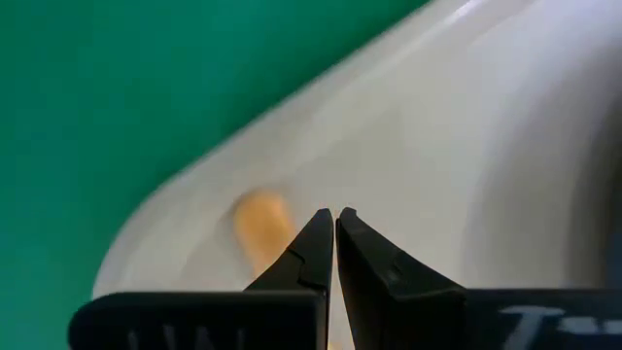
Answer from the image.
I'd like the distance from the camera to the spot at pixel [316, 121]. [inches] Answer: Close to 4.9 in.
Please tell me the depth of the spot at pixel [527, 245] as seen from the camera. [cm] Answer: Its depth is about 14.0 cm.
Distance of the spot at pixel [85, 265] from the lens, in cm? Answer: About 12.1 cm from the camera.
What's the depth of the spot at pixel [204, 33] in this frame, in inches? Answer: Maybe 4.7 in.
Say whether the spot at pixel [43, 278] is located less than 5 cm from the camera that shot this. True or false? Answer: False.
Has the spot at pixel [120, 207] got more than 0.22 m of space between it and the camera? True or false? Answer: False.
